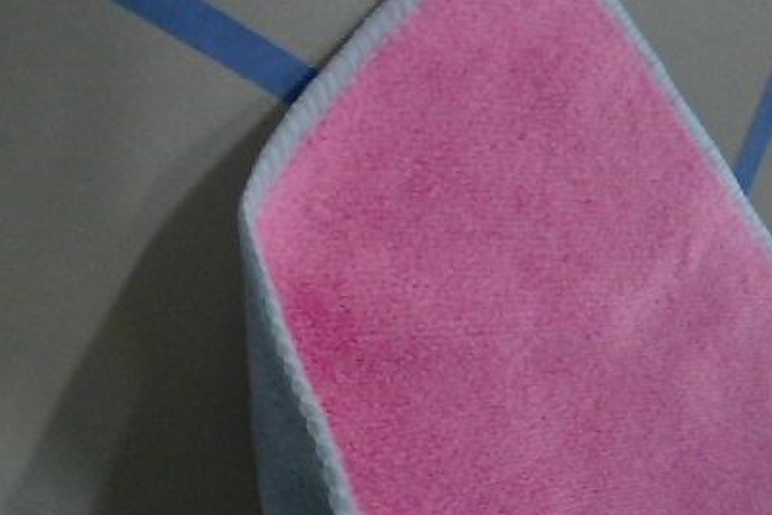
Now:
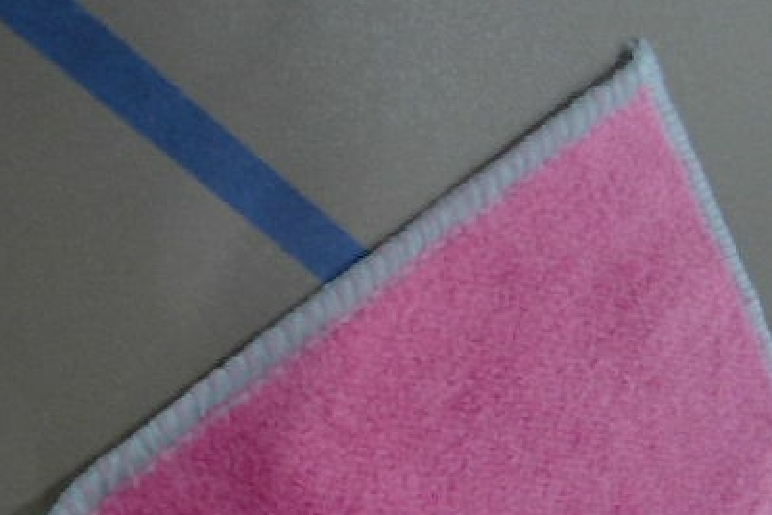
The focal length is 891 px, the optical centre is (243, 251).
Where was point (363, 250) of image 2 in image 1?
[312, 69]
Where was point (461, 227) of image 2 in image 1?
[388, 38]
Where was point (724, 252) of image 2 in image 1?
[624, 27]
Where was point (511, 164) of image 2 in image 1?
out of view
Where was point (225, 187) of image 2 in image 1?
[185, 32]
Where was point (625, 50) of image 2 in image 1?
out of view
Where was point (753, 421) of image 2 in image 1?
[676, 170]
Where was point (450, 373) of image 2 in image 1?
[401, 161]
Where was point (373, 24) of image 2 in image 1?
out of view
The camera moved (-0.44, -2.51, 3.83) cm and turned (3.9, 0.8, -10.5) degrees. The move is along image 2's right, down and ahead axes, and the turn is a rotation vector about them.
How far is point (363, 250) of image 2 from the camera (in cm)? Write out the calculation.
Same point in image 1: (312, 69)
Lens distortion: small
With the camera's turn undone = (312, 69) rotated by (-3.9, -0.8, 10.5) degrees = (325, 145)
Shift in y = 145 − 250 = -105 px
Pixels from centre = 145 − 251 = -106 px
Depth = (focal length × move down − pixels from centre × move ahead) / shift = (891 × (-2.51) − (-106) × 3.83) / (-105) = (-2236.41 − (-405.98)) / (-105) = -1830.43 / (-105) = 17.4 cm
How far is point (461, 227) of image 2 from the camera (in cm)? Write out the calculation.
Same point in image 1: (388, 38)
Lens distortion: small
With the camera's turn undone = (388, 38) rotated by (-3.9, -0.8, 10.5) degrees = (404, 130)
Shift in y = 130 − 227 = -97 px
Pixels from centre = 130 − 251 = -121 px
Depth = (focal length × move down − pixels from centre × move ahead) / shift = (891 × (-2.51) − (-121) × 3.83) / (-97) = (-2236.41 − (-463.43)) / (-97) = -1772.98 / (-97) = 18.3 cm
